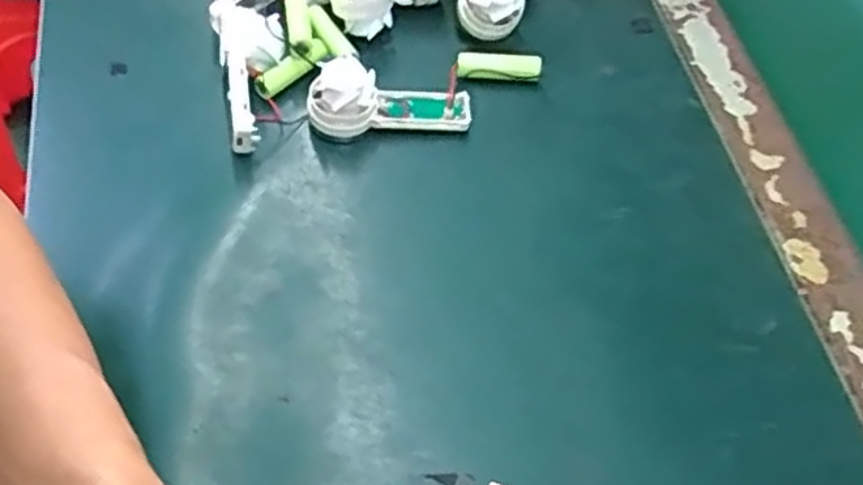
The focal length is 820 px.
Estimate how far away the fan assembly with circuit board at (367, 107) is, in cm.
48.4
